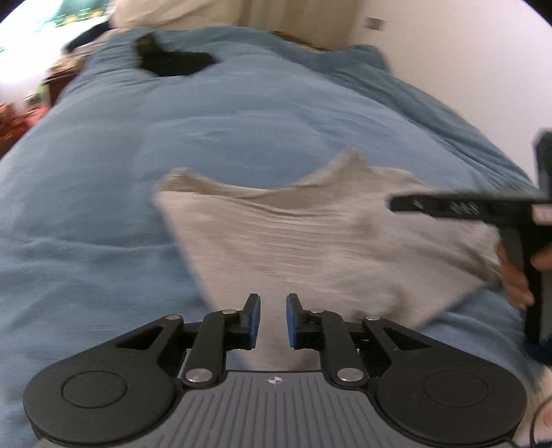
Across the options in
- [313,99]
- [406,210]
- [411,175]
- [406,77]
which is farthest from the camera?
[406,77]

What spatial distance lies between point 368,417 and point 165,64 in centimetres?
119.5

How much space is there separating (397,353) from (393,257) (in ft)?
0.749

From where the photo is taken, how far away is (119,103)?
474mm

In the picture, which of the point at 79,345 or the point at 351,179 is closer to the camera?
the point at 79,345

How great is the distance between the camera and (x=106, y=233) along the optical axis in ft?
0.813

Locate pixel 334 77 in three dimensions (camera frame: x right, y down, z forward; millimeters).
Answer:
(359, -990, 1295)

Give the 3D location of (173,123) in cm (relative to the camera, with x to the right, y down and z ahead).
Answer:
(-19.4, -22.7, 43.1)

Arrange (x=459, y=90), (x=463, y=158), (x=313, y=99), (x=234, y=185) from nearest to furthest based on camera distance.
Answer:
(x=234, y=185) < (x=313, y=99) < (x=463, y=158) < (x=459, y=90)

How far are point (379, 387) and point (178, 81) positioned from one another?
2.919 feet

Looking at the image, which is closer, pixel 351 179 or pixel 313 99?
pixel 351 179

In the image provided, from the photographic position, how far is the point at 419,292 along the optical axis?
240 mm

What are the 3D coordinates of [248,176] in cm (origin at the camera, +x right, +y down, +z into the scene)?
(-3.7, -9.1, 34.7)

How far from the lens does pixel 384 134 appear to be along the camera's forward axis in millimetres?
467

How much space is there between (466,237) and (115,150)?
0.558 meters

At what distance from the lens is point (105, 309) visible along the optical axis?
0.187m

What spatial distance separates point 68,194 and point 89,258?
0.408ft

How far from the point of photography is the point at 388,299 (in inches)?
9.12

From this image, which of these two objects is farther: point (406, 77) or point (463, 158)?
point (406, 77)

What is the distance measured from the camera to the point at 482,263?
26.8 cm

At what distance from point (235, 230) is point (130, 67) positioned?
1071mm

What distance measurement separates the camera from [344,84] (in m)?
1.205

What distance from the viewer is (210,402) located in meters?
0.050
